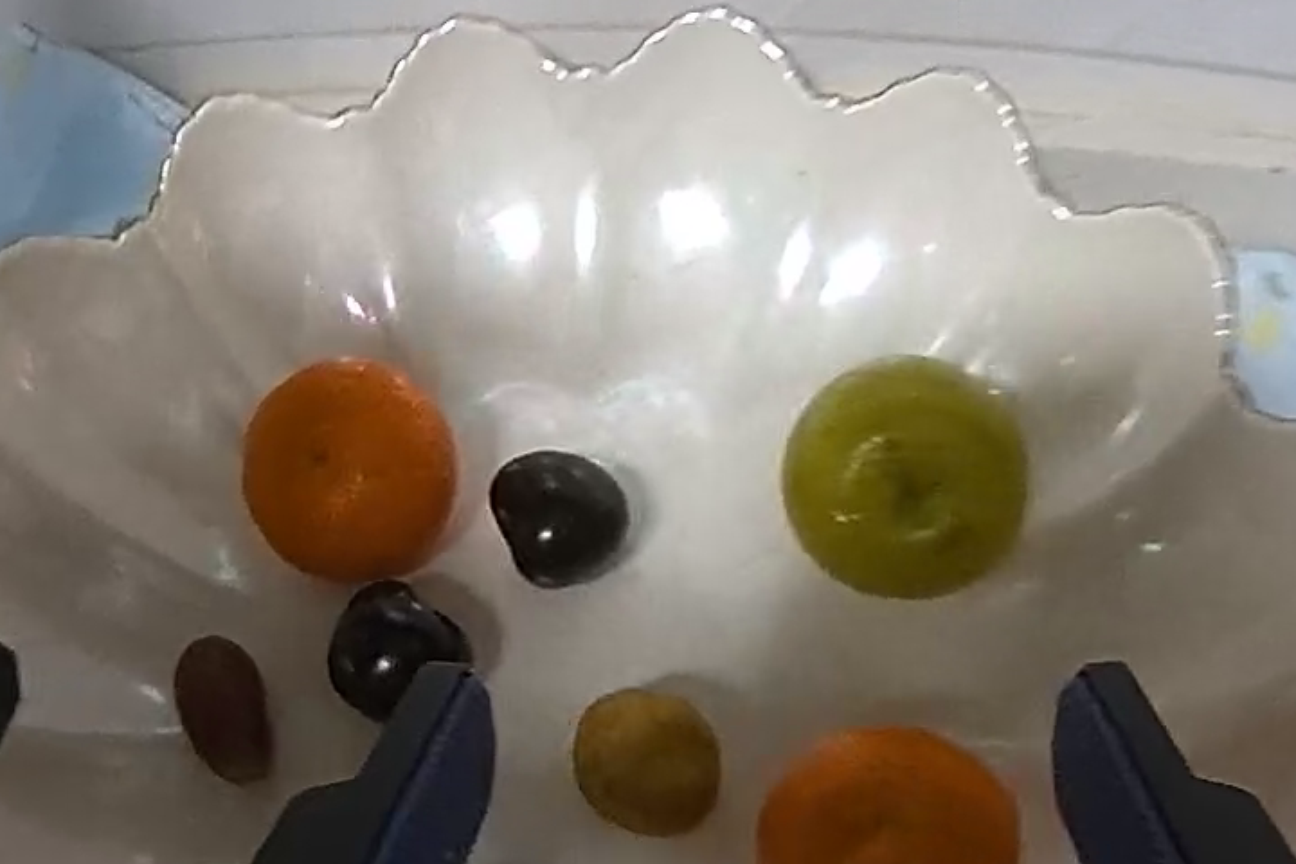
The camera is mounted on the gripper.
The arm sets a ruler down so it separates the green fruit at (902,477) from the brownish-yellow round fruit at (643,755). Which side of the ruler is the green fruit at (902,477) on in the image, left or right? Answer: right
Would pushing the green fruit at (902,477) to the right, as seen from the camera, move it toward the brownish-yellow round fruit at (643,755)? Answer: no
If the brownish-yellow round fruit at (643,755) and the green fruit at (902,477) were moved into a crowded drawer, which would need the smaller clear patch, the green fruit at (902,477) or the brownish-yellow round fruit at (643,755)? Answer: the brownish-yellow round fruit
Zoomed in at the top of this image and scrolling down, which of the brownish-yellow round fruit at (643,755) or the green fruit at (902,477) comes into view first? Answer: the green fruit
